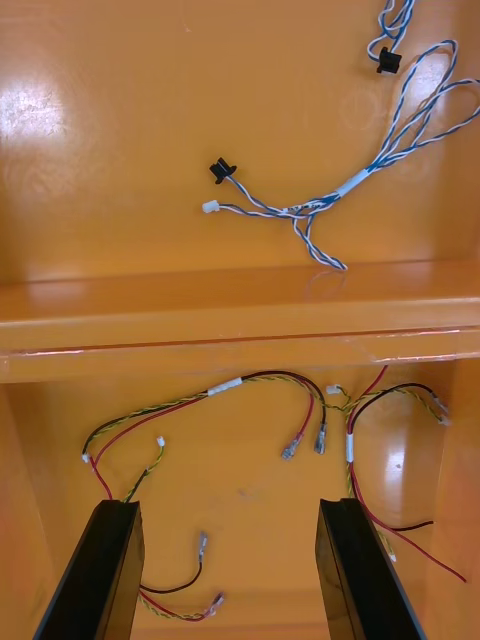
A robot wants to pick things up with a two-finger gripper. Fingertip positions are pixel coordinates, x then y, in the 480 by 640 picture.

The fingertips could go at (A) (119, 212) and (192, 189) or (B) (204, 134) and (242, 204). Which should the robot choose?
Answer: B

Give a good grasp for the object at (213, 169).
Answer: [[208, 143], [237, 197]]

